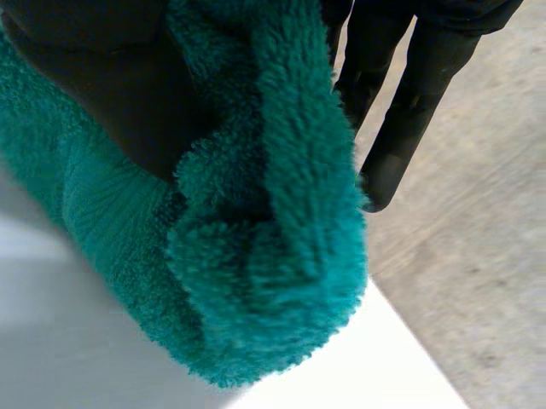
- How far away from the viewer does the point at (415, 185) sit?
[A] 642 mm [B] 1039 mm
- [A]
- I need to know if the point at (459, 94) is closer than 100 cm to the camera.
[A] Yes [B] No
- [A]
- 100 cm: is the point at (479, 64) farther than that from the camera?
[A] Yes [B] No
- [B]
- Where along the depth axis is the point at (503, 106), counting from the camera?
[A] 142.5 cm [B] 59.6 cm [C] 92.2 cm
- [B]
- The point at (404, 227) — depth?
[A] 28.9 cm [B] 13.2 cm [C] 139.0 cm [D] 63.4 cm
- [D]
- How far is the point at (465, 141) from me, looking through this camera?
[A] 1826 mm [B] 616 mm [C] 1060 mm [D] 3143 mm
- [B]
